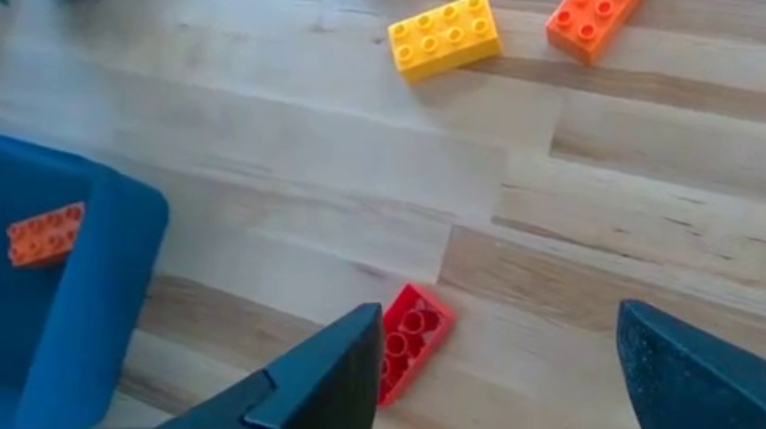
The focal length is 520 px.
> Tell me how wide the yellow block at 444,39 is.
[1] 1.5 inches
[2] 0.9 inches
[1]
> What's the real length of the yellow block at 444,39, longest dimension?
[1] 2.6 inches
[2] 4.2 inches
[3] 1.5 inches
[1]
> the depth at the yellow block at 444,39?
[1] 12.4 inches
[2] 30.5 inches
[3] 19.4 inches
[1]
